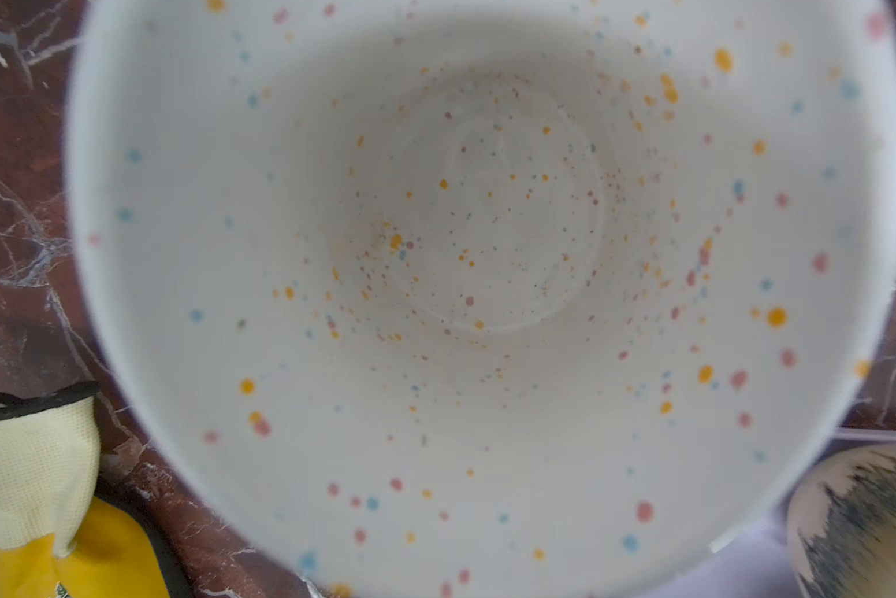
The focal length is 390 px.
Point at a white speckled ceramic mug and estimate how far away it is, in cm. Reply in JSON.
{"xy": [487, 192], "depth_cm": 12.6}
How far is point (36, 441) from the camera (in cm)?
18.9
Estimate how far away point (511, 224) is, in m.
0.128
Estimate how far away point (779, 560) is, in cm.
22.9
